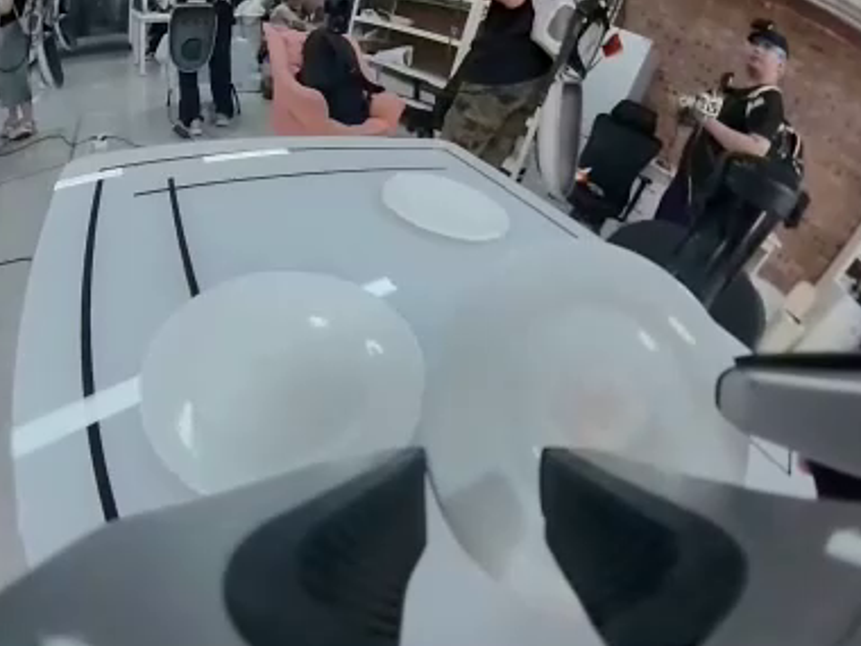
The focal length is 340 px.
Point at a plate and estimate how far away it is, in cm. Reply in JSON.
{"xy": [431, 202], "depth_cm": 39.1}
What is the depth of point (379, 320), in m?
0.212
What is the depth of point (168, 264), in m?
0.198
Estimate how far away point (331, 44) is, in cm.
148.5
